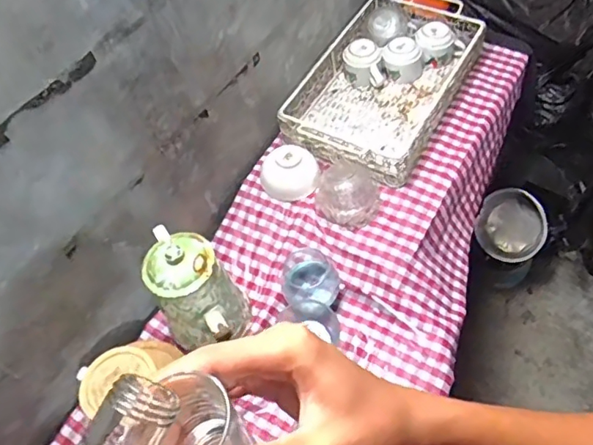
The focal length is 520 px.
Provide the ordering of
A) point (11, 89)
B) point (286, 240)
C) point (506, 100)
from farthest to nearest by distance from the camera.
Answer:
point (506, 100)
point (286, 240)
point (11, 89)

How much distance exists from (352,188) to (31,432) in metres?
0.59

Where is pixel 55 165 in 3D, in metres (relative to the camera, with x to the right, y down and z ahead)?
(-0.280, -0.067, 0.619)

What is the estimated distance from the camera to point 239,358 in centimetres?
25.4

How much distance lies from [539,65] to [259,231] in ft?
2.41

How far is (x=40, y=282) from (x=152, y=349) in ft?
0.67

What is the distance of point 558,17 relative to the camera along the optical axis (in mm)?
1019

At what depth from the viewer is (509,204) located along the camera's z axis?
1.49 meters

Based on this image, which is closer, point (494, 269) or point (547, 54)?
point (547, 54)

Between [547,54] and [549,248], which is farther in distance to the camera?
[549,248]

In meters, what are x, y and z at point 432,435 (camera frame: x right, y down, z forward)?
(0.073, 0.114, 0.279)

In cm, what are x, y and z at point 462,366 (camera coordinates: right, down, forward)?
(47.6, 41.4, 147.6)

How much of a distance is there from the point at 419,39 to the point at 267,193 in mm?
465

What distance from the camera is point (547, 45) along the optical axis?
3.535 feet

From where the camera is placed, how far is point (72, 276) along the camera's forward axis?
2.380 ft

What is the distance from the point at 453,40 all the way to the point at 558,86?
296mm

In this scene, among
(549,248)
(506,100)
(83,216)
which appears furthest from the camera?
(549,248)

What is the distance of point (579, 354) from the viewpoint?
150.2 centimetres

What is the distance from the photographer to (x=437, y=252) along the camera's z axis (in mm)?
896

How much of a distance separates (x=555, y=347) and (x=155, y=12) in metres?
1.43

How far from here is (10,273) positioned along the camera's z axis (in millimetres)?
631

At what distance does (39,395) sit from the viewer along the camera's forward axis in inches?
29.90

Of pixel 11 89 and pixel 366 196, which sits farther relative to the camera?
pixel 366 196
